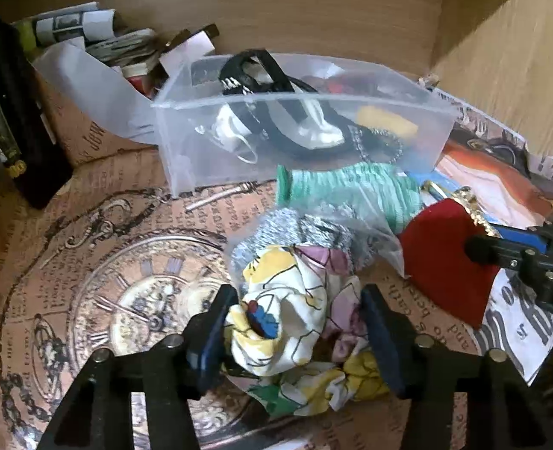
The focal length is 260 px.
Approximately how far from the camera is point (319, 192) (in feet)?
0.56

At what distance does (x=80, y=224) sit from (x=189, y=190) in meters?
0.10

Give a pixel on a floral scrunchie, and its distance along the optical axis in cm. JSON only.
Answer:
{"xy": [295, 289], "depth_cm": 9.1}

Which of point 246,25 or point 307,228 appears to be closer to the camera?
point 307,228

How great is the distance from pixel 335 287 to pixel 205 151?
0.13 meters

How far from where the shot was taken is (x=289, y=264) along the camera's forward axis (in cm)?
9.6

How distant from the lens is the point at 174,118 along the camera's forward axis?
0.491ft

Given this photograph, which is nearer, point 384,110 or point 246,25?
point 384,110

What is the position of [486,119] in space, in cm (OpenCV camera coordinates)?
(35.6, -18.4, 31.5)

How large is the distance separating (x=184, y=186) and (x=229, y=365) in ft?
0.48

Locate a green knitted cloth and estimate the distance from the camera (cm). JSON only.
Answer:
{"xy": [364, 190], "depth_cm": 17.3}

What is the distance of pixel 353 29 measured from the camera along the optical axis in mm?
352

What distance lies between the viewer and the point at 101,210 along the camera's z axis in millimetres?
188

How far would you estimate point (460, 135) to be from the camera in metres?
0.31

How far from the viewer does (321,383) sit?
8.7 centimetres

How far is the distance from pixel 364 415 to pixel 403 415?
0.02 meters

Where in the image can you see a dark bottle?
(9, 117)

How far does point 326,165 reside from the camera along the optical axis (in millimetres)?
211

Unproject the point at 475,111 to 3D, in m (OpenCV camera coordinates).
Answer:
(0.350, -0.204, 0.335)

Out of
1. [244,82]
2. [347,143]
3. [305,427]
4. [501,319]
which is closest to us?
[305,427]

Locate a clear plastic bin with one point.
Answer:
(299, 127)
